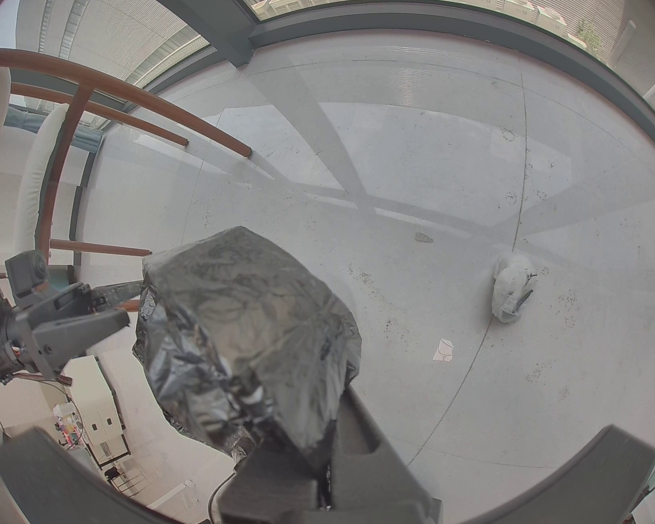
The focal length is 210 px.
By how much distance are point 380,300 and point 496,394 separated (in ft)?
0.945

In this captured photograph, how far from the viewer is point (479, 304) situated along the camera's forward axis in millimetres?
292

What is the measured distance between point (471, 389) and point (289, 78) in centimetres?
78.3

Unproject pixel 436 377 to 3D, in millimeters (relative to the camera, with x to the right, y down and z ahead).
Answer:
(194, 203, 313)

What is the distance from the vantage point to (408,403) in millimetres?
328

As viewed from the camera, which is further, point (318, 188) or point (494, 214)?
point (318, 188)

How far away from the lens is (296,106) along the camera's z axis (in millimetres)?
403

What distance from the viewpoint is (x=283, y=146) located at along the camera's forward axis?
0.412 metres

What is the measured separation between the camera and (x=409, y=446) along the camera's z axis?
0.320 metres

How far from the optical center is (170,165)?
0.557 meters

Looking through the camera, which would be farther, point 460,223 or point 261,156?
point 261,156

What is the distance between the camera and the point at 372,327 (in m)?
0.353

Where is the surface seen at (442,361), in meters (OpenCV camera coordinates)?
(0.200, 0.171, 0.311)

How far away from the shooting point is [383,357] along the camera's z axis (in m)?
0.347

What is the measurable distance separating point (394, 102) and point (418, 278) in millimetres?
337

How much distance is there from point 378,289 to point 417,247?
9.8cm

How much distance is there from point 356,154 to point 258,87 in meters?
0.374

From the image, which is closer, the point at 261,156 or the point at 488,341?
the point at 488,341

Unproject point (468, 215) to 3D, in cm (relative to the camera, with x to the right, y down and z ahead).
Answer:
(23.0, -7.7, 29.7)

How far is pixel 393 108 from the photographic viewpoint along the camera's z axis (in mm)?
333

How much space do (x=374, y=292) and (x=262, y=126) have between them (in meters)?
0.452
